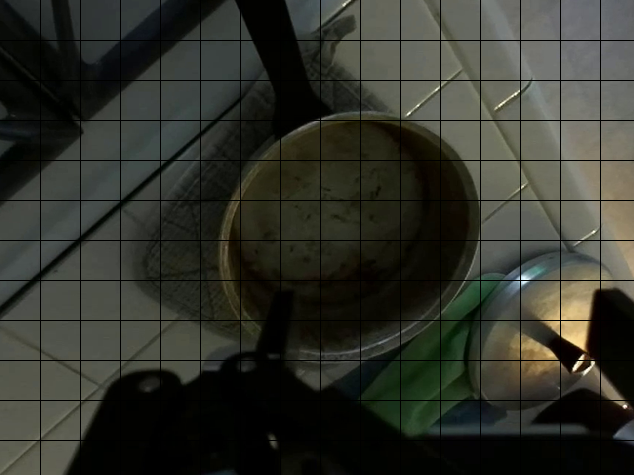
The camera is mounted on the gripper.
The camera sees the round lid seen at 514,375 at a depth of 45 cm.
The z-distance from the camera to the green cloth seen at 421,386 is 42 cm.
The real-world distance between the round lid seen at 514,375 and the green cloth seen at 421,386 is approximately 9 cm.
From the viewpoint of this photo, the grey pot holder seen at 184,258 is 37 cm away.
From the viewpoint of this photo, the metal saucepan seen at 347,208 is 38 cm away.
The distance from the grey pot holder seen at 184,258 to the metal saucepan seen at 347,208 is 12 cm.
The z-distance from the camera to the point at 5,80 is 30 cm.
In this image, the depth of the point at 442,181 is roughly 35 cm.
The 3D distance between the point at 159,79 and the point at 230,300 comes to 14 cm.
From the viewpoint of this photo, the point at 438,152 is 32 cm away.
